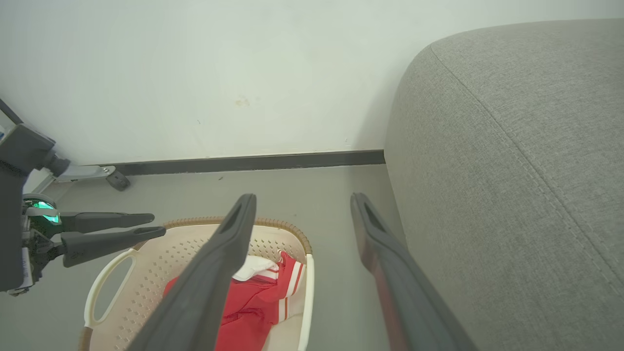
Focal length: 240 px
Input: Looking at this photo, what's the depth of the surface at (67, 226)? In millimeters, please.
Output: Approximately 220 millimeters
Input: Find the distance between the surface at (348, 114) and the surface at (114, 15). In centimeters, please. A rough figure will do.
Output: Approximately 50 centimeters
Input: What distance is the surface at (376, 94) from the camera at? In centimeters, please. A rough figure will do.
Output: Approximately 50 centimeters
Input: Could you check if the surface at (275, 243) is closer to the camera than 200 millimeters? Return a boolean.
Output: False
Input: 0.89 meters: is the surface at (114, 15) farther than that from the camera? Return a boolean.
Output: False
